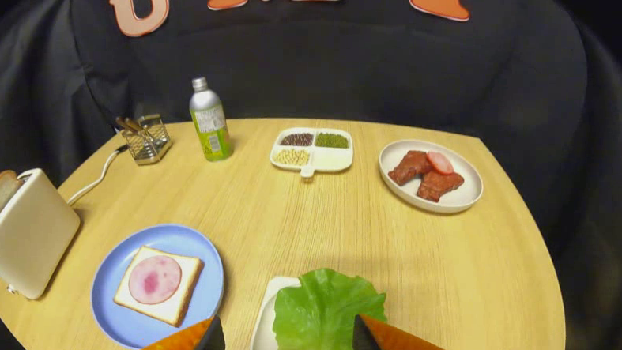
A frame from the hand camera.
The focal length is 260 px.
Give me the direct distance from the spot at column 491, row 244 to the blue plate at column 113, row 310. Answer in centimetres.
57.2 cm
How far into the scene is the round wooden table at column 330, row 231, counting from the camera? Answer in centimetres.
36.7 cm
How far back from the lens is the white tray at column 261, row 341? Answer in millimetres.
218 mm
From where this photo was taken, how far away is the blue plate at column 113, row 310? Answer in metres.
0.221 m
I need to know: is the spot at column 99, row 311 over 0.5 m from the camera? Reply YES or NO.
NO
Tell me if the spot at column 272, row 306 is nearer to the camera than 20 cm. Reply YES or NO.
NO
